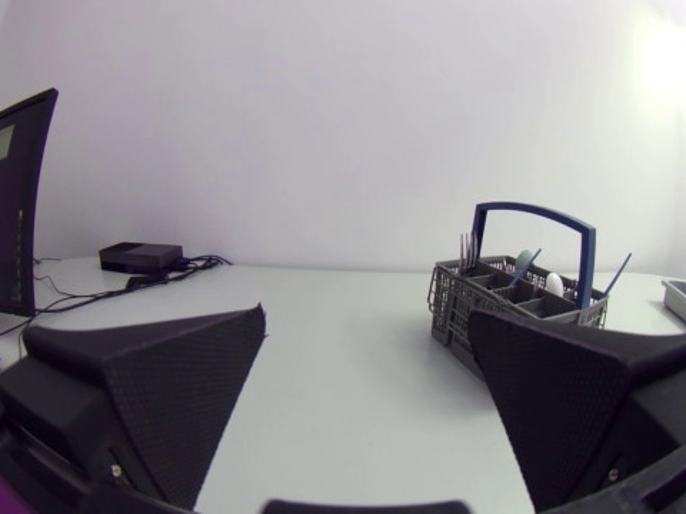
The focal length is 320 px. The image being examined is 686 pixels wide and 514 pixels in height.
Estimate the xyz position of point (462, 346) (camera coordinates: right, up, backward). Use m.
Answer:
(0.161, -0.125, -0.411)

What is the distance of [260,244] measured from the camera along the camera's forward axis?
2.732 feet

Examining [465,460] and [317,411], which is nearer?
[465,460]

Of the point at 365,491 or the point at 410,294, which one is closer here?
the point at 365,491

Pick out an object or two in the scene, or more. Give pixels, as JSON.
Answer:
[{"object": "grey basket", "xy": [515, 309]}]

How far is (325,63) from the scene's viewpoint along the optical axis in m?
0.692

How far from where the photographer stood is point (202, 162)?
30.95 inches

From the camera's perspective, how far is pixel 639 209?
691mm

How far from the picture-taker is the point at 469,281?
15.11 inches

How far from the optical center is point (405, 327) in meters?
0.520

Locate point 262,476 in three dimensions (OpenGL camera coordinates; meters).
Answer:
(-0.075, -0.197, -0.236)

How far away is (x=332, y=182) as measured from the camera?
30.39 inches

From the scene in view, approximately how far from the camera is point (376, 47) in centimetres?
66.9

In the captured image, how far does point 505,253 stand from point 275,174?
627 mm

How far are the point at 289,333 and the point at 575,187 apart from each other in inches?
31.87

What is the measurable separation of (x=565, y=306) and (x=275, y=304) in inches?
19.27

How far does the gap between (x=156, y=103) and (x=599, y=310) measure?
1088mm
